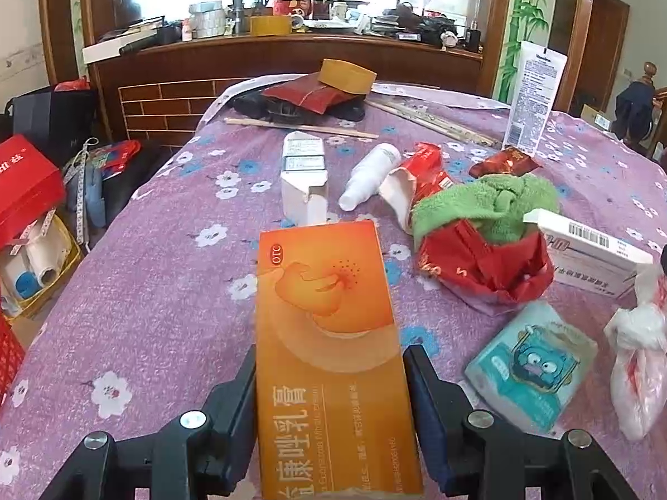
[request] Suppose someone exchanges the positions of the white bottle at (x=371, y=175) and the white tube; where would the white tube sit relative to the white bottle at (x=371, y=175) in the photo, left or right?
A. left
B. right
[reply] A
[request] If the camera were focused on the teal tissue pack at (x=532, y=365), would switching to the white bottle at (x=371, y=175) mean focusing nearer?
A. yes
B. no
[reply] B
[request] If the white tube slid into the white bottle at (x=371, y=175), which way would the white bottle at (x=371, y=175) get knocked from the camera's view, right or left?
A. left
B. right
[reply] A
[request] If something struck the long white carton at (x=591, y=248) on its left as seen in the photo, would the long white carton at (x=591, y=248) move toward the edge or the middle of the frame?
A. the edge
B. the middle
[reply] A
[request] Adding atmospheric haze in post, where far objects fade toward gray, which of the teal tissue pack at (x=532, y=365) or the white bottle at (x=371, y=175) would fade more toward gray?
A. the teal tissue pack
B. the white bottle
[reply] B
